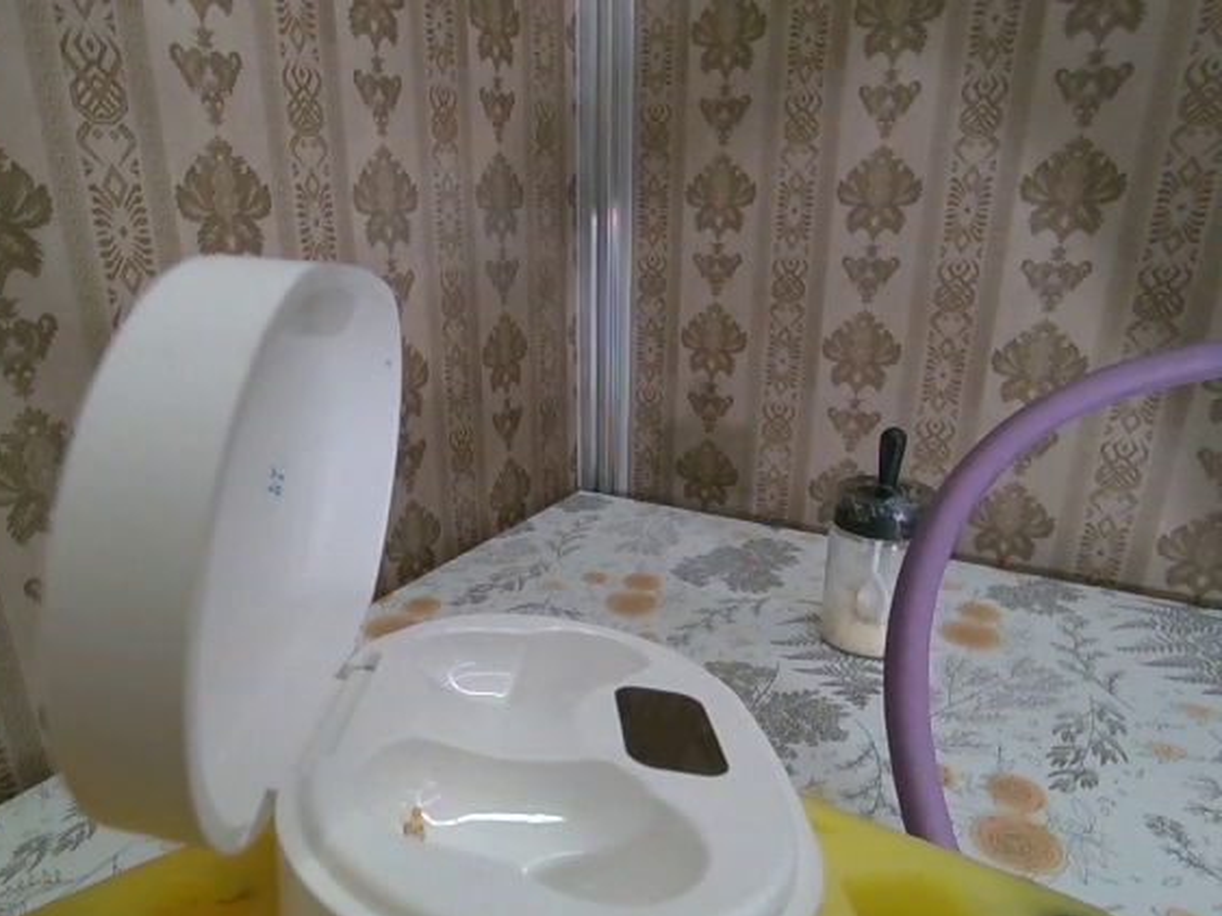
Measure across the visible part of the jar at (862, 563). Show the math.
True size ~ 11.5 cm
Edges: (838, 646), (887, 484)
Size in pixels = sqrt((887 - 838)**2 + (646 - 484)**2) = 169 px
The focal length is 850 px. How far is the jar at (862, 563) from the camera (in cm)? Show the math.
Depth = focal length * true size / size in pixels = 850 * 11.5 / 169 = 57.8 cm
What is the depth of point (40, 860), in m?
0.400
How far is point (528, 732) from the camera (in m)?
0.071
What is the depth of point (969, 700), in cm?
51.4
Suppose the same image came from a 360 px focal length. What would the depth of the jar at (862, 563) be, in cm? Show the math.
Depth = focal length * true size / size in pixels = 360 * 11.5 / 169 = 24.5 cm
